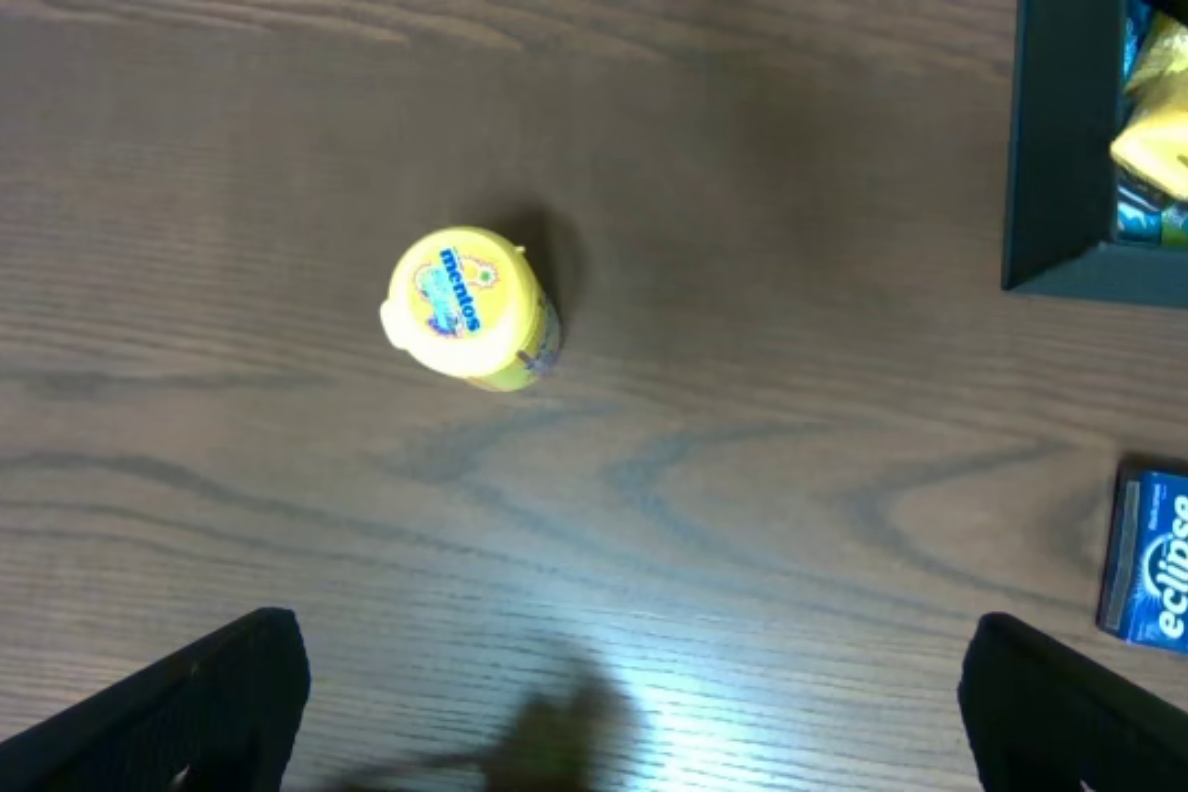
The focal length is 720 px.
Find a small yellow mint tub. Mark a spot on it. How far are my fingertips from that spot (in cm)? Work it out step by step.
Where the fingertips would meet: pixel (621, 650), depth ≈ 9.5 cm
Small yellow mint tub: pixel (469, 315), depth ≈ 26.1 cm
Forward = object depth − fingertip depth = 26.1 − 9.5 = 16.6 cm
Right of the fingertips ≈ -5.7 cm
Down from the fingertips ≈ -6.3 cm
Straight-line distance = √(forward² + right² + down²) = √(16.6² + (-5.7)² + (-6.3)²) = 18.6 cm
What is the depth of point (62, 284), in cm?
36.4
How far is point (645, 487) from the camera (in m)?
0.345
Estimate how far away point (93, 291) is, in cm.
36.3
